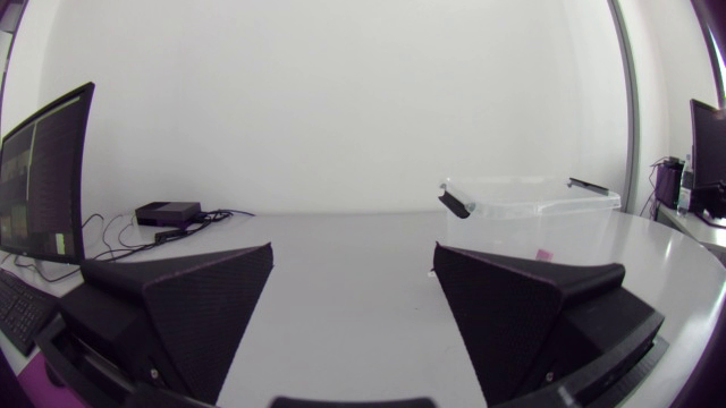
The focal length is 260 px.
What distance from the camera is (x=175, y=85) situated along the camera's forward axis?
0.715m

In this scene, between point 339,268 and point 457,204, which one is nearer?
point 457,204

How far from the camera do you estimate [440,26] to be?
26.99 inches

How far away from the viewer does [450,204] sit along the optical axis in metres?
0.320

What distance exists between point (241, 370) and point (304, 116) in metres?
0.678

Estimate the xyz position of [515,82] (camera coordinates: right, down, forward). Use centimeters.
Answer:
(57.4, -36.2, 72.0)

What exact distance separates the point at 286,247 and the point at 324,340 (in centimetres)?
31.4

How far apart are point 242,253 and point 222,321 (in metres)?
0.025

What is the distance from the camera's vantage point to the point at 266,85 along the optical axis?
0.728 meters

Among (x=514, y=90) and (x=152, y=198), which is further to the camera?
(x=152, y=198)

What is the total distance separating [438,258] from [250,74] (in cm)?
81.1

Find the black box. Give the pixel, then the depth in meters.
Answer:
[168,212], 0.657 meters

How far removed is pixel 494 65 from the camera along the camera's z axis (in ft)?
2.329

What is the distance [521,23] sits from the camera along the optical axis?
0.667 meters

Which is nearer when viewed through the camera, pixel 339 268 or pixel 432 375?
pixel 432 375

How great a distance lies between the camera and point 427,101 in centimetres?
74.1

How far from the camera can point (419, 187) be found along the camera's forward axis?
0.797 m

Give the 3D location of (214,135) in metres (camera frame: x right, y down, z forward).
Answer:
(-0.457, -0.165, 0.758)

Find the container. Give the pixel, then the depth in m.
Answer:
[528,210], 0.231 m
